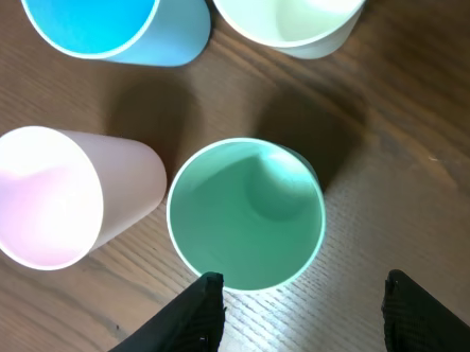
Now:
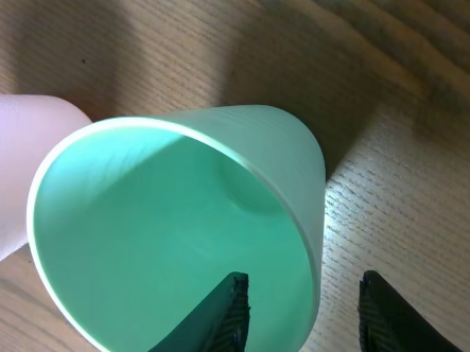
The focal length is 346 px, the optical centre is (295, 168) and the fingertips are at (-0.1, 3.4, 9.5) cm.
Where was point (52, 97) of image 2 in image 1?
[139, 141]
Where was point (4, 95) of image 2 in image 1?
[109, 137]
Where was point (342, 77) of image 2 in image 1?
[329, 132]
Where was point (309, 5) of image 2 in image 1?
[310, 91]
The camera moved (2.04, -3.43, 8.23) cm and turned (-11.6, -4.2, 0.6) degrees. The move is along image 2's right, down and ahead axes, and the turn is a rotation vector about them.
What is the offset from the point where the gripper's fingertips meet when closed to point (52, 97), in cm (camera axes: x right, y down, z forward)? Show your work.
Match in image 1: (139, 141)
Lens distortion: small
Without the rotation = (139, 141) rotated by (11.6, 4.2, -0.6) degrees = (163, 72)
Parallax in x = 163 - 52 = 111 px
Pixels from centre = 163 - 295 = -132 px
Depth = (focal length * move right - pixels from centre * move ahead) / parallax = (346 * 2.04 - (-132) * 8.23) / 111 = (705.84 - (-1086.36)) / 111 = 1792.2 / 111 = 16.1 cm
Right of the camera = (x - centre x) * depth / focal length = (52 - 295) * 16.1 / 346 = -11.3 cm
Down from the camera = (y - centre y) * depth / focal length = (97 - 168) * 16.1 / 346 = -3.3 cm
Offset = (right, down, depth) - fingertips = (-11.3, -3.3, 16.1) - (-0.1, 3.4, 9.5) = (-11.2, -6.7, 6.6) cm
Between the fingers? no
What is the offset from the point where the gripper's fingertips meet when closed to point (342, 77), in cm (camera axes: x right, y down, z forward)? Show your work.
Match in image 1: (329, 132)
Lens distortion: small
Without the rotation = (329, 132) rotated by (11.6, 4.2, -0.6) degrees = (356, 57)
Parallax in y = 57 - 77 = -20 px
Pixels from centre = 57 - 168 = -111 px
Depth = (focal length * move down - pixels from centre * move ahead) / parallax = (346 * (-3.43) - (-111) * 8.23) / (-20) = (-1186.78 - (-913.53)) / (-20) = -273.25 / (-20) = 13.7 cm
Right of the camera = (x - centre x) * depth / focal length = (342 - 295) * 13.7 / 346 = 1.9 cm
Down from the camera = (y - centre y) * depth / focal length = (77 - 168) * 13.7 / 346 = -3.6 cm
Offset = (right, down, depth) - fingertips = (1.9, -3.6, 13.7) - (-0.1, 3.4, 9.5) = (2.0, -7.0, 4.2) cm
Between the fingers? no
